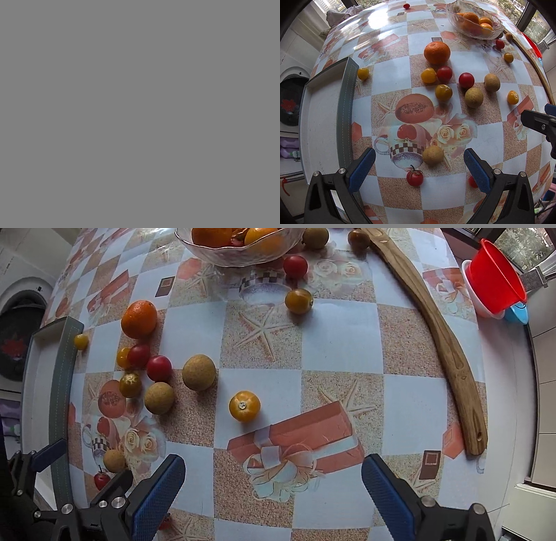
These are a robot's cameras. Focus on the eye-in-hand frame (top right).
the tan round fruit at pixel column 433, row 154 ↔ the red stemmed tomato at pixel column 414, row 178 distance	0.037 metres
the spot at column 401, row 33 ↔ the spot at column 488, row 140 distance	0.255 metres
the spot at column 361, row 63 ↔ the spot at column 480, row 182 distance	0.254 metres
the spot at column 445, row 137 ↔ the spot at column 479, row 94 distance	0.069 metres
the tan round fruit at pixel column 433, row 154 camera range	0.114 metres
